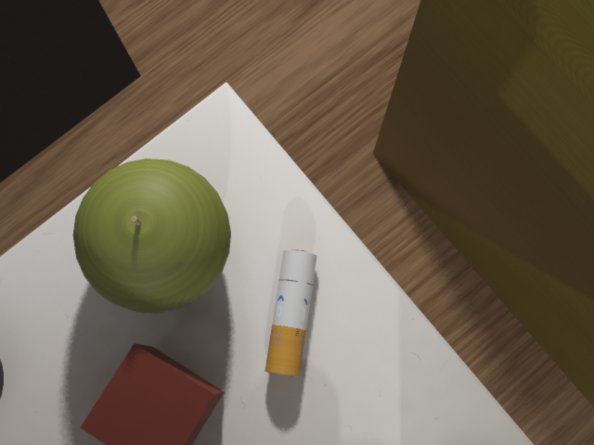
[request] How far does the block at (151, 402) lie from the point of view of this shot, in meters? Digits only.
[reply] 0.375
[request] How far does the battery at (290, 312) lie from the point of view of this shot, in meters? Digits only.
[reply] 0.410
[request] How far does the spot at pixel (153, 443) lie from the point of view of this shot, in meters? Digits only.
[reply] 0.371
